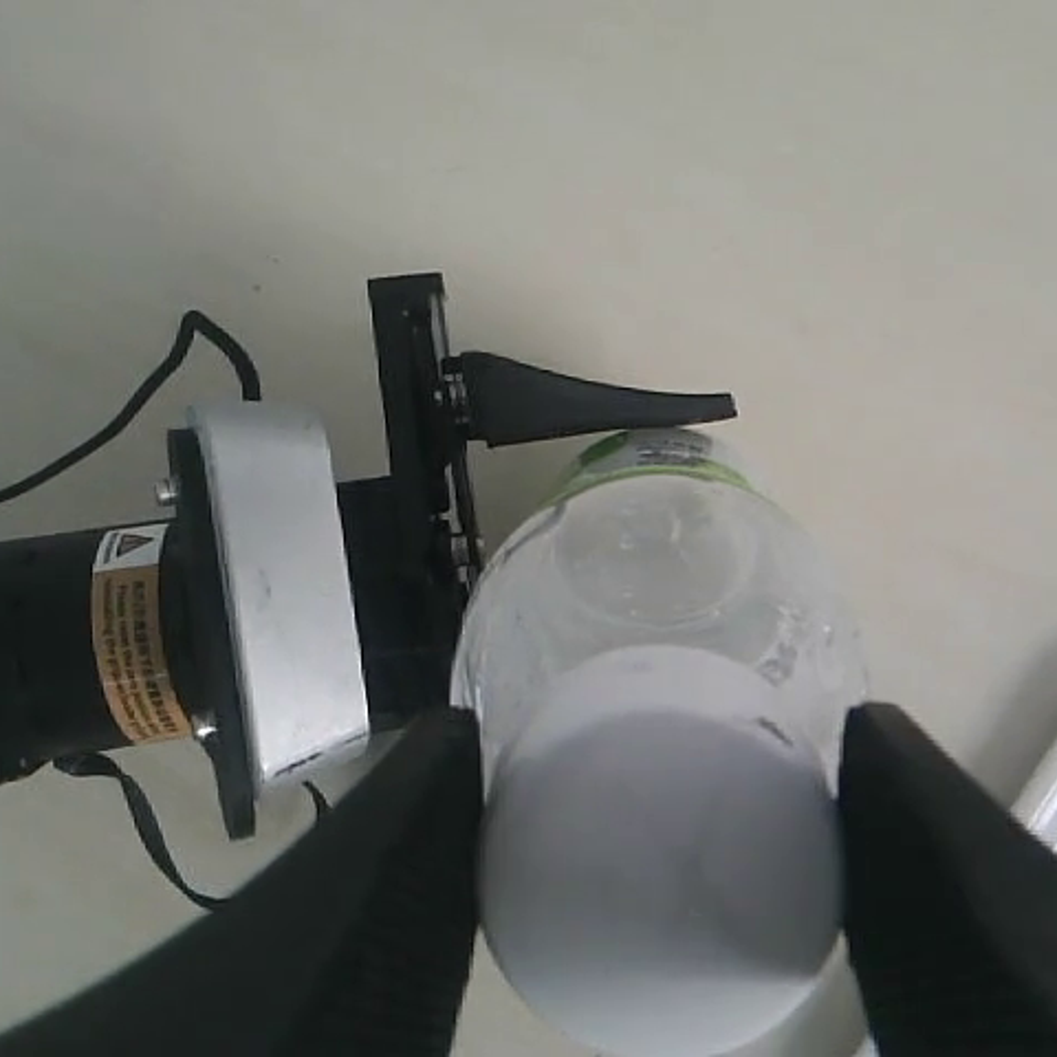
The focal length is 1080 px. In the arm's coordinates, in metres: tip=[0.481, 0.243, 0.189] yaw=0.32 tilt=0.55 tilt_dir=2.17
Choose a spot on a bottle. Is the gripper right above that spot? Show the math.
Bottle: pixel (681, 897)
Where the gripper would land: (757, 721)
Gap right in the picture ~ 0.005 m (measured parallel to the ground, though from here the point appears left of the landing spot)
Gap up in the picture ~ -0.006 m
Picture right, in the arm's axes = (cos(yaw), sin(yaw)) = (cos(0.32), sin(0.32)) = (0.949, 0.315)
Picture up, in the arm's axes = (-sin(yaw), cos(yaw)) = (-0.315, 0.949)
Move = gap right * picture right + gap up * picture up = 0.005 * (0.949, 0.315) + (-0.006) * (-0.315, 0.949) = (0.007, -0.004) m
Goal = tip + move = (0.481, 0.243) + (0.007, -0.004) = (0.488, 0.239) m
Distance to move = sqrt(0.007**2 + (-0.004)**2) = 0.008 m
Lined up (within 0.02 m)? 0.008 < 0.02, so yes
